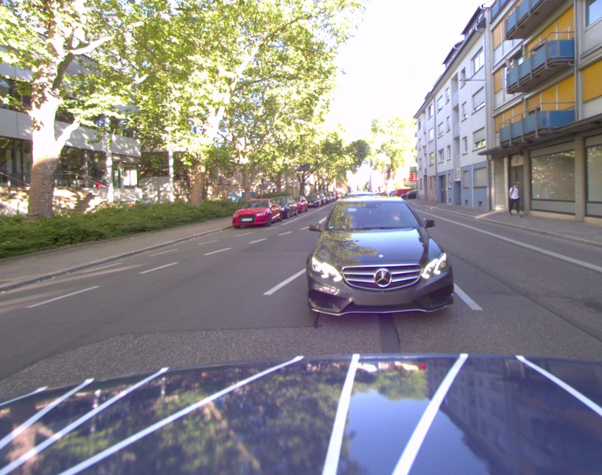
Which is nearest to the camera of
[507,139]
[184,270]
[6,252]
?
[184,270]

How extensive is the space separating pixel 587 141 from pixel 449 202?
19.4 meters

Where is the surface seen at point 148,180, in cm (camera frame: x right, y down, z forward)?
(-1869, -752, 4380)

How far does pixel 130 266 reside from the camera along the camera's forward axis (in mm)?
9465

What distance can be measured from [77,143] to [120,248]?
20084mm

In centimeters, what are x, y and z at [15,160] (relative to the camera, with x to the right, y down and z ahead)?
(-1767, -515, 2324)

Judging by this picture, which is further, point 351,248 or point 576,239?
point 576,239

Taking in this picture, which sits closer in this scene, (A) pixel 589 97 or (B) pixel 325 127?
(A) pixel 589 97

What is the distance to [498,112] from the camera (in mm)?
17225

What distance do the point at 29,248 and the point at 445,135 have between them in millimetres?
30368

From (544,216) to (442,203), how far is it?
1837 centimetres

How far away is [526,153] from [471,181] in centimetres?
852

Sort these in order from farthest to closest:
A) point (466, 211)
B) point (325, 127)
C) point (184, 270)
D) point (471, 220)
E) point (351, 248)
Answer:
1. point (325, 127)
2. point (466, 211)
3. point (471, 220)
4. point (184, 270)
5. point (351, 248)

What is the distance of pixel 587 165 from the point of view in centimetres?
1024

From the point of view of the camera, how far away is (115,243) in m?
12.7

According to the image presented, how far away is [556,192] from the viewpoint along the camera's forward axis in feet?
46.1

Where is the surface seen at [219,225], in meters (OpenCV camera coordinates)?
(-4.15, -0.73, 18.27)

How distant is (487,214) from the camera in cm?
1776

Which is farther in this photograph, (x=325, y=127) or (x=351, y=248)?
(x=325, y=127)

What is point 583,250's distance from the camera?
25.3ft

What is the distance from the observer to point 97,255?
1074 centimetres

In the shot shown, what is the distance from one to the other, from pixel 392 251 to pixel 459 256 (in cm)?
460

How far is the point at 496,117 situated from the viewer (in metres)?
17.2
